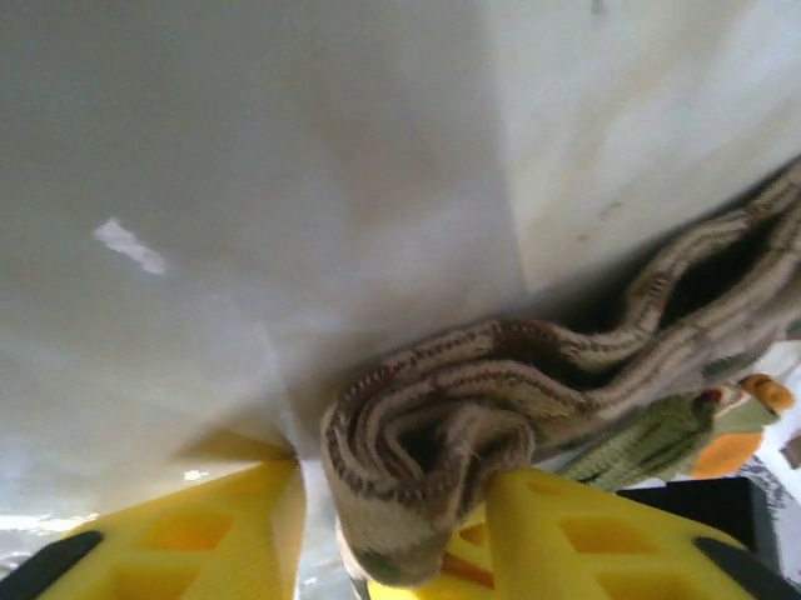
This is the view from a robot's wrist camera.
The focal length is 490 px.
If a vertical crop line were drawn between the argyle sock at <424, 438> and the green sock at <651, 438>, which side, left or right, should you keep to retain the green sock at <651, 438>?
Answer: right
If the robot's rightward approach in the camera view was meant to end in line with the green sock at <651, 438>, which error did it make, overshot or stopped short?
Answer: stopped short
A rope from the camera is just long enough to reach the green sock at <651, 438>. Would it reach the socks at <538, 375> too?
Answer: yes
